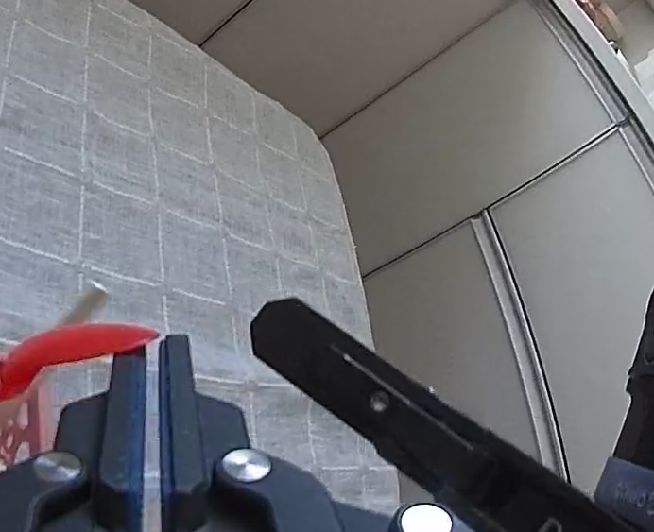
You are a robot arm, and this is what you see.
Estimate the camera's range to the spot at <158, 135>. I need it in cm. Roughly is fine.

47cm from the camera.

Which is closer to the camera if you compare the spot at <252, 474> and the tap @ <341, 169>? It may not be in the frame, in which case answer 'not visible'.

not visible

Is the spot at <281, 253> more in the foreground than the spot at <540, 28>? True or false?

True

is there a grey checked tablecloth here
True or false?

True

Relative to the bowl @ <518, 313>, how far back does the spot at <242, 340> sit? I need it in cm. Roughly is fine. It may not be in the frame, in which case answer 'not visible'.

not visible

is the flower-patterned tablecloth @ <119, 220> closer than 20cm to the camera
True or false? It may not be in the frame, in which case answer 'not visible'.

not visible

